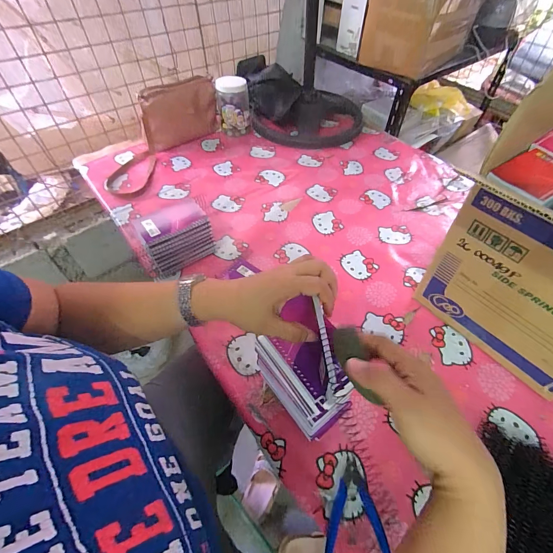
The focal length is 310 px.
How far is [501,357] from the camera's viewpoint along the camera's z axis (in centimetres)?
52.5

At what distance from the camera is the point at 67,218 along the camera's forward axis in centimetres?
108.9

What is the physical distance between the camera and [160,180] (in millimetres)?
908

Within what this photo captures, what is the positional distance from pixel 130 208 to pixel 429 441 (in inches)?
33.04

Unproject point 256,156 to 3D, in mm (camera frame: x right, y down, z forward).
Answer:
(-58, -383, 983)

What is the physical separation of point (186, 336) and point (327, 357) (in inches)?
16.14

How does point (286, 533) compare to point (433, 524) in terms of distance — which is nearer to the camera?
point (433, 524)

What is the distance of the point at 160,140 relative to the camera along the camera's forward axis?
0.999m

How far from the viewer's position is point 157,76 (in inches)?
38.88

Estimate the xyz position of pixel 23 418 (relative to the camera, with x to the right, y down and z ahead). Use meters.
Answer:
(-0.161, 0.090, 0.213)

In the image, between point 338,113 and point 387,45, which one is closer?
point 387,45

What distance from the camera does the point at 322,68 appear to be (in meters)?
1.360

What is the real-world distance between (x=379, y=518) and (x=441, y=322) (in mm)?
351

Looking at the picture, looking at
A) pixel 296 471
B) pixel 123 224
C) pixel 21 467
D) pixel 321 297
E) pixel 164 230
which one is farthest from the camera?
pixel 123 224

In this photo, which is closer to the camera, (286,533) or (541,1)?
(286,533)

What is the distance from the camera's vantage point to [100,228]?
1108mm

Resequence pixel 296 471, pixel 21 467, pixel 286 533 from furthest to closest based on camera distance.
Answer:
pixel 286 533
pixel 296 471
pixel 21 467

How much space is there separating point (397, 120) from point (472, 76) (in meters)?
0.812

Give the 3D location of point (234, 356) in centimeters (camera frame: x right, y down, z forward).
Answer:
(-7.3, 14.5, 57.1)

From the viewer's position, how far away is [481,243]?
45.1cm

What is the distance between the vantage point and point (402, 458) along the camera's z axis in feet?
1.495

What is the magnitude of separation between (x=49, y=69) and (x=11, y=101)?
12.5cm

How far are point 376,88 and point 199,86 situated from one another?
3.142 ft
